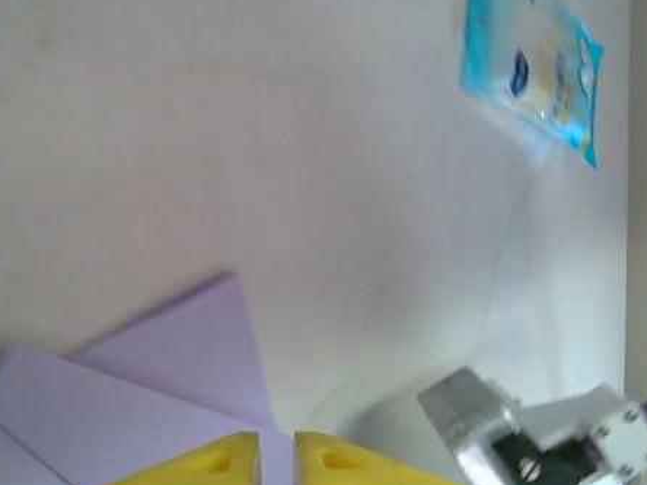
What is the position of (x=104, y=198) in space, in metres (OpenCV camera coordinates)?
(-0.057, -0.011, 0.145)

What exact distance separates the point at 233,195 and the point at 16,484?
0.100 meters

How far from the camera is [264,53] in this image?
189 mm

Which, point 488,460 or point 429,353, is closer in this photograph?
point 488,460

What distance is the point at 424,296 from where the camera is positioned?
275 mm

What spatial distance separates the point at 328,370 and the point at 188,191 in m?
0.094

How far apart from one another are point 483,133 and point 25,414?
0.263 metres

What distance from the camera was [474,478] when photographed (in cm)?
18.2

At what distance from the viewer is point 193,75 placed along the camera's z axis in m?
0.166

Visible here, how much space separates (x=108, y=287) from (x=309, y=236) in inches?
3.23

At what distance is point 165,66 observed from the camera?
0.522 ft

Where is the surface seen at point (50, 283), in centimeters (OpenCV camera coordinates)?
(-6.7, 1.0, 13.5)

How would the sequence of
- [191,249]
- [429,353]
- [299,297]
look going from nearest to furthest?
1. [191,249]
2. [299,297]
3. [429,353]

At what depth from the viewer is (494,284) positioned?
1.103ft

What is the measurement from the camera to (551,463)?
0.175 metres

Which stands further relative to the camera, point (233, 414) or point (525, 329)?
point (525, 329)

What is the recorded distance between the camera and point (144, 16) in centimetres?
15.3

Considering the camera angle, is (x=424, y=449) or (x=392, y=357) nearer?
(x=392, y=357)

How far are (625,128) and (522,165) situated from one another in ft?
0.787

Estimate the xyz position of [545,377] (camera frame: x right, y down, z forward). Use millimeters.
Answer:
(152, 94, 409)

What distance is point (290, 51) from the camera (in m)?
0.199

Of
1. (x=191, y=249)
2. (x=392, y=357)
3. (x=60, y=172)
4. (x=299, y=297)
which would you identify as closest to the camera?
(x=60, y=172)

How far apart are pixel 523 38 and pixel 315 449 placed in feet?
1.000
